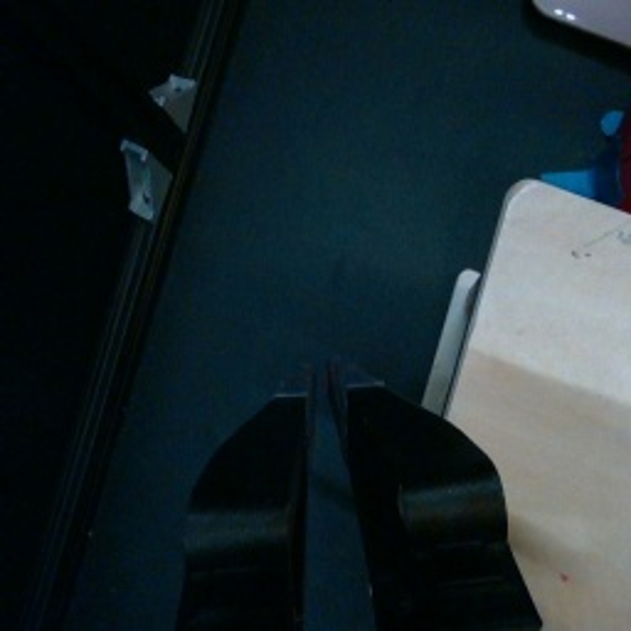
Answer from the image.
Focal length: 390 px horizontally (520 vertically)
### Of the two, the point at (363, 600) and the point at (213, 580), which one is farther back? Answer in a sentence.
The point at (363, 600) is further away.

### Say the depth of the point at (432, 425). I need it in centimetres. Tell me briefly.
9.1 centimetres, roughly.

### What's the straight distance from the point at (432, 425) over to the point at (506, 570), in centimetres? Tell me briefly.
2.8 centimetres

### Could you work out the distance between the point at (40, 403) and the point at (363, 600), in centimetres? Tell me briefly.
approx 21.8 centimetres

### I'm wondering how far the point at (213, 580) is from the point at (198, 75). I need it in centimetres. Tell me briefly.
roughly 25.2 centimetres

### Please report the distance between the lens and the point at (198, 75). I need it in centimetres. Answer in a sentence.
It's 25.7 centimetres away.

